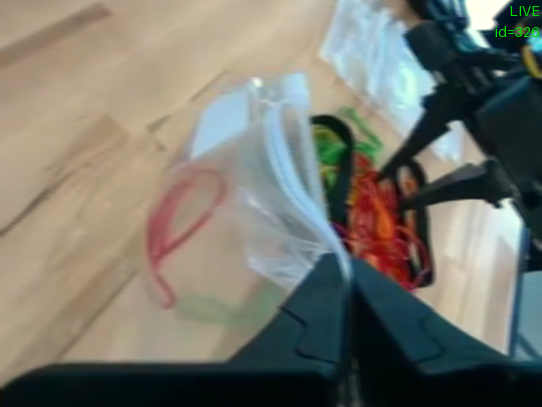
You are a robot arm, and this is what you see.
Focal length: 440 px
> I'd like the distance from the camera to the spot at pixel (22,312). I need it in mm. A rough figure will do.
240 millimetres.
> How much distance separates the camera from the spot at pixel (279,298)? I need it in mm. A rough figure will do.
334 millimetres.
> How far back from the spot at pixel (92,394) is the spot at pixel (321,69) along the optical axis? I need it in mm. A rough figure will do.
428 millimetres.
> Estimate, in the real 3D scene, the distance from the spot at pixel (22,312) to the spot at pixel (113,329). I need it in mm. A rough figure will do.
48 millimetres.
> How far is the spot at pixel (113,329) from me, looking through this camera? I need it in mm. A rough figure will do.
262 millimetres.
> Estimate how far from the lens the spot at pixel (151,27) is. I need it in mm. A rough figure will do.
350 millimetres.
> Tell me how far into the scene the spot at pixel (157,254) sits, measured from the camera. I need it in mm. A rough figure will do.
293 millimetres.
